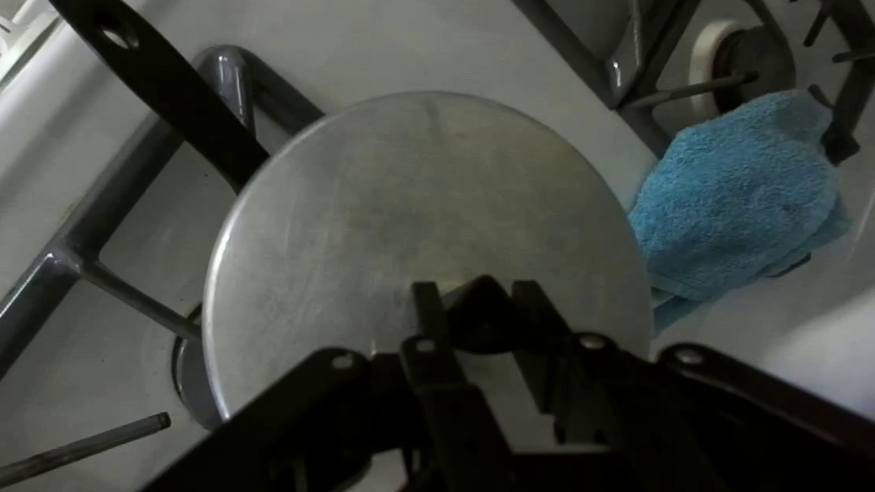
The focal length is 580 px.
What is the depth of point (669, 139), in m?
0.423
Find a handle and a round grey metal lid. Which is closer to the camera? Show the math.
Handle: at (167, 81), depth ≈ 20.6 cm
Round grey metal lid: at (372, 223), depth ≈ 18.4 cm
Depths: 18.4 < 20.6
Closer to the camera: round grey metal lid
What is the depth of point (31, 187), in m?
0.260
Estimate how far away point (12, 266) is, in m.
0.259
